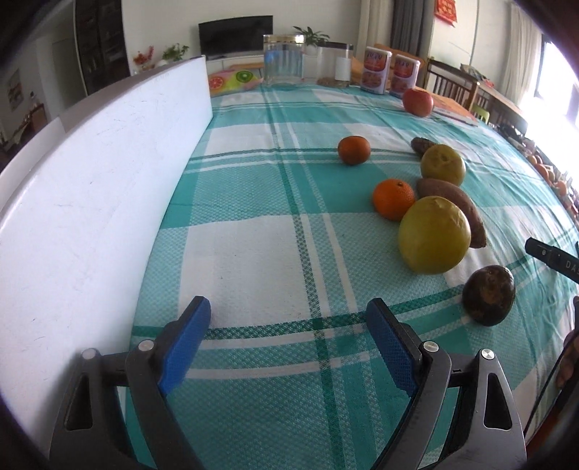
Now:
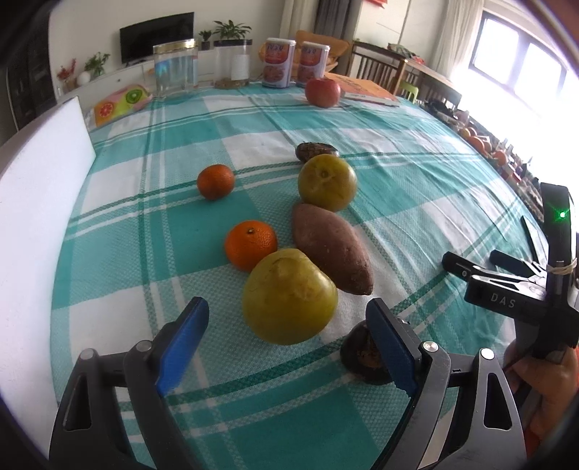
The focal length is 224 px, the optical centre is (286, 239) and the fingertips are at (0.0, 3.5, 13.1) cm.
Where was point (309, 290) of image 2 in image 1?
[460, 220]
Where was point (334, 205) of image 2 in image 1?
[450, 183]
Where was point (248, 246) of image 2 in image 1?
[399, 195]
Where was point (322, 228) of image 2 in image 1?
[452, 191]
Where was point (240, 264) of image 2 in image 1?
[387, 212]
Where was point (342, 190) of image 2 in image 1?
[457, 172]
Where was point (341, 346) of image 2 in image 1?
[462, 291]
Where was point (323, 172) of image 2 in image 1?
[443, 157]
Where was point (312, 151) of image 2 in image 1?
[426, 144]
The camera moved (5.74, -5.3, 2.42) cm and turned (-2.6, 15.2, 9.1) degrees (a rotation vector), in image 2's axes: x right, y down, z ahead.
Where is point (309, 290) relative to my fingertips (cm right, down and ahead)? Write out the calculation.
Match in image 1: (460, 220)
Lens distortion: too large to triangulate
Estimated depth ≈ 10.2 cm
Right of the camera = (x - centre x) · depth / focal length = (309 - 286) · 10.2 / 224 = 1.0 cm
Down from the camera = (y - centre y) · depth / focal length = (290 - 239) · 10.2 / 224 = 2.3 cm
Offset = (right, down, depth) - fingertips = (1.0, 2.3, 10.2) - (0.0, 3.5, 13.1) = (1.0, -1.2, -2.9) cm
If I closed now, would that point be between the fingertips? no
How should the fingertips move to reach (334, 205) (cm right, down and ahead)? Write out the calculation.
Match in image 1: (450, 183)
Lens distortion: too large to triangulate
Estimated depth ≈ 16.7 cm
Right of the camera = (x - centre x) · depth / focal length = (334 - 286) · 16.7 / 224 = 3.6 cm
Down from the camera = (y - centre y) · depth / focal length = (205 - 239) · 16.7 / 224 = -2.5 cm
Offset = (right, down, depth) - fingertips = (3.6, -2.5, 16.7) - (0.0, 3.5, 13.1) = (3.6, -6.0, 3.6) cm
If I closed now, would that point be between the fingertips? no
